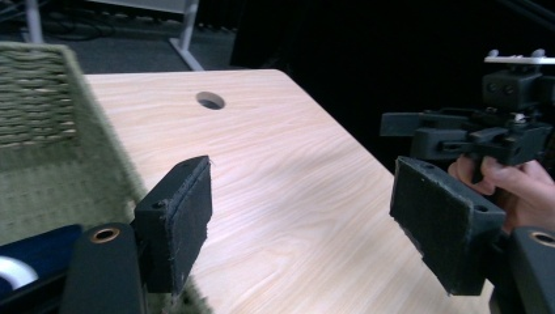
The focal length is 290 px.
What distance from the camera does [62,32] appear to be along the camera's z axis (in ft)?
5.078

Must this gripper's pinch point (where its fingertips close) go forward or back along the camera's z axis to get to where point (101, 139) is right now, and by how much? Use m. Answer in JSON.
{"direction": "forward", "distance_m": 0.106}

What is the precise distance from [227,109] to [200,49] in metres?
1.737

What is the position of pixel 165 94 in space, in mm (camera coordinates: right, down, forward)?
(-177, -99, 448)

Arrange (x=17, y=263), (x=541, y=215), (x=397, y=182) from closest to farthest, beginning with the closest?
(x=397, y=182) < (x=17, y=263) < (x=541, y=215)

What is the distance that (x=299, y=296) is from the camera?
0.995 ft

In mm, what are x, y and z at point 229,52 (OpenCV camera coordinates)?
(-363, -791, 2149)

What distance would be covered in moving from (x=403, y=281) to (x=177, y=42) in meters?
1.966

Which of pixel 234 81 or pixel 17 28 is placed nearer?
pixel 234 81

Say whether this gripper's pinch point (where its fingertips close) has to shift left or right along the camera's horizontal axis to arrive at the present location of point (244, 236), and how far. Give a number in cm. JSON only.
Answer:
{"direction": "left", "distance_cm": 4.8}

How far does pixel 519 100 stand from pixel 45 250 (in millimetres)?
385

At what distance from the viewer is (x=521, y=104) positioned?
241 mm

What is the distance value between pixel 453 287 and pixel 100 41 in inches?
79.31

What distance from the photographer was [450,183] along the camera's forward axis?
81mm

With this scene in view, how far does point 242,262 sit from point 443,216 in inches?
10.25

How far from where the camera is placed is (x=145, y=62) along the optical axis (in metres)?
1.663

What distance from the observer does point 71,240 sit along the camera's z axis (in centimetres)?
20.3

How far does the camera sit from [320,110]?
61.6 cm

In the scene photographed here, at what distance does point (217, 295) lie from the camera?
271 millimetres

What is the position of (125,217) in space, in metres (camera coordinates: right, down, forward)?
(-0.123, 0.049, 0.229)

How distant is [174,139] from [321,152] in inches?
9.81

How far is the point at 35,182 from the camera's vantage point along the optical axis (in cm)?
27.1

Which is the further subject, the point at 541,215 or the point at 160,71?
the point at 160,71

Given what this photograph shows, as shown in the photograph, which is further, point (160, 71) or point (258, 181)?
point (160, 71)

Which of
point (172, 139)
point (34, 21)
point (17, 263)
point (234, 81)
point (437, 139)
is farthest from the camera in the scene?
point (34, 21)

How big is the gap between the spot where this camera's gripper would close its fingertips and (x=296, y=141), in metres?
0.389

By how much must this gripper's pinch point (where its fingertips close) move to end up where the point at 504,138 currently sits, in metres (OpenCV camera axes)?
(0.172, -0.023, 0.112)
